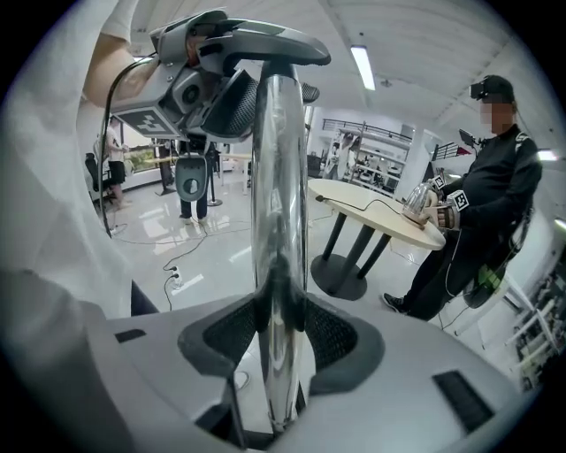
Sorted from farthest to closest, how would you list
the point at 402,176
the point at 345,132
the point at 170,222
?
the point at 345,132, the point at 402,176, the point at 170,222

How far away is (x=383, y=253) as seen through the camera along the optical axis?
1.567 metres

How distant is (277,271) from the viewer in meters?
0.089

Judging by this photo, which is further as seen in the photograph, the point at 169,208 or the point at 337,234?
the point at 169,208

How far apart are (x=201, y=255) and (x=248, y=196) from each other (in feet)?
5.508

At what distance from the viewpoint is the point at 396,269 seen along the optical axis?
131.5cm

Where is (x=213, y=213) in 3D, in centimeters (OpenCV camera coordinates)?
(-101.9, -21.1, 186.7)

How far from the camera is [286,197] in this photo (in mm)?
90

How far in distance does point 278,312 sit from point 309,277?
1130mm

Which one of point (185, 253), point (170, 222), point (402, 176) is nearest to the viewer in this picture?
point (185, 253)

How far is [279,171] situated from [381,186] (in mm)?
3997

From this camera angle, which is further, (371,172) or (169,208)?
(371,172)

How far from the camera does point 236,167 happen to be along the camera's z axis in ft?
14.681

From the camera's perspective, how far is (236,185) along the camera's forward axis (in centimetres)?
314.3

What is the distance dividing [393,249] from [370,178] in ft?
7.297

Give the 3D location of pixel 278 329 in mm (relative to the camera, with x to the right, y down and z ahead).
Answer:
(-3, 75, 85)

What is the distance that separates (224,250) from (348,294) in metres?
1.225

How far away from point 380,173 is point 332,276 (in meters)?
3.289

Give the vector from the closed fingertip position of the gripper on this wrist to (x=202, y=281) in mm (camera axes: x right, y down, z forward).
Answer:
(-617, 375, 822)

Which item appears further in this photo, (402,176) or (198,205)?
(402,176)

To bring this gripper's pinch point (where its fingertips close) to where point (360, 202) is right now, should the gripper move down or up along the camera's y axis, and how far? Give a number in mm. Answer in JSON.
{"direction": "up", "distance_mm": 188}

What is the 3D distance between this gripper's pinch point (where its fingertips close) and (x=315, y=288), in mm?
1060

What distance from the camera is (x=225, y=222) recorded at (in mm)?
1707

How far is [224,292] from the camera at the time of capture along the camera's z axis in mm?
894

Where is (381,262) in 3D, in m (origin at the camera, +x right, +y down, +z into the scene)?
(1.240, 0.429, 1.408)

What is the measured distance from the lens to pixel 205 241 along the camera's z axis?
1330mm

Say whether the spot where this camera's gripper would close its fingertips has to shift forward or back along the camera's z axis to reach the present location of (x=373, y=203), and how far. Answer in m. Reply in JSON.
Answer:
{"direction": "forward", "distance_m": 0.580}
